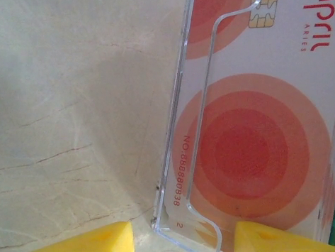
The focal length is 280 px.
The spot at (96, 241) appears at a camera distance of 76 mm.
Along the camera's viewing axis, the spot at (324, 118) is 79 mm out.
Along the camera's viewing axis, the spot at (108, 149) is 97 mm out.
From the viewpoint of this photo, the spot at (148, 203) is 109 mm away.
